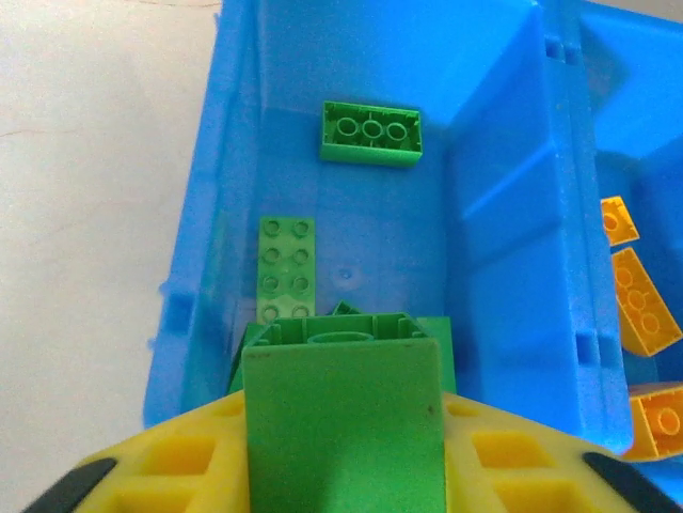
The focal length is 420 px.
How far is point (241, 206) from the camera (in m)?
0.213
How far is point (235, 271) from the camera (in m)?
0.210
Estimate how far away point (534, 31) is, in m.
0.199
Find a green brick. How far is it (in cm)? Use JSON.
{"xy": [343, 437], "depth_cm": 6.6}
